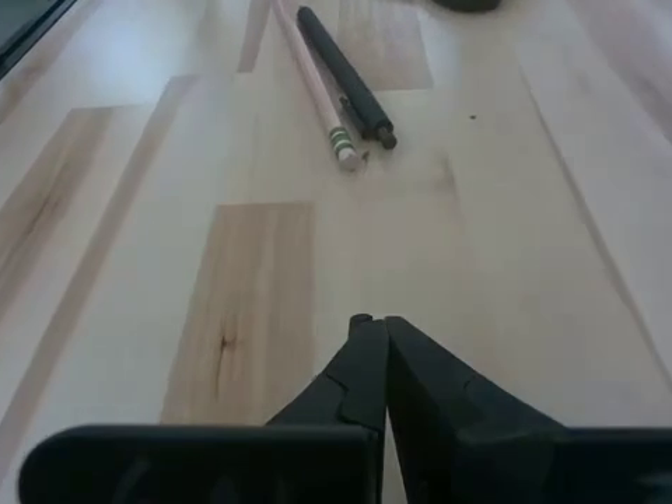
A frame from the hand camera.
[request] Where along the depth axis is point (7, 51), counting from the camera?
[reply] approximately 10.6 in
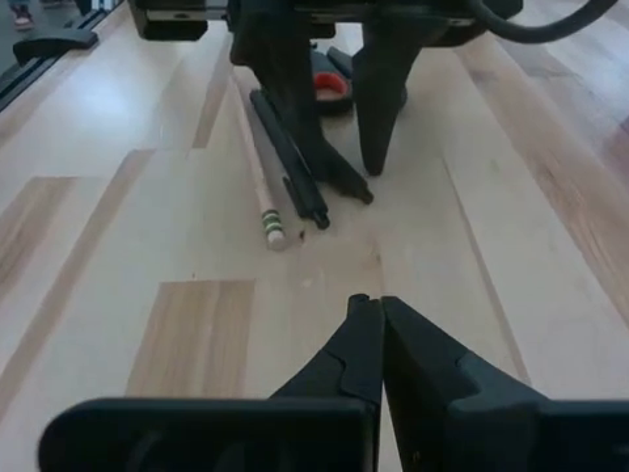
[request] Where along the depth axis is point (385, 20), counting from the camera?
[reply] approximately 7.9 in
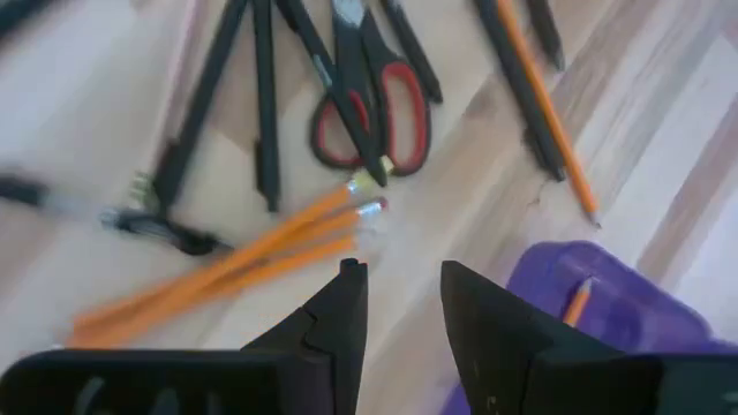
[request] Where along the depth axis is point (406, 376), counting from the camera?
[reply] approximately 9.3 in
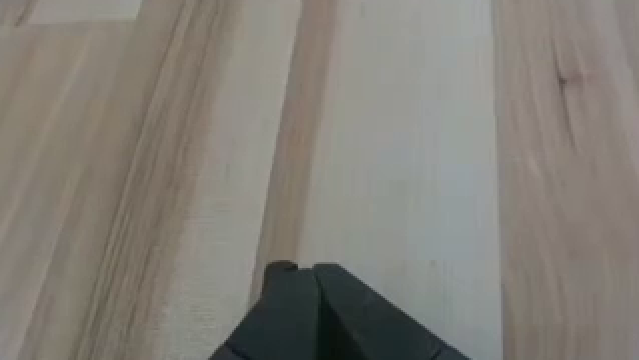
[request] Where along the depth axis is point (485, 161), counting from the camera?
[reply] approximately 5.0 in
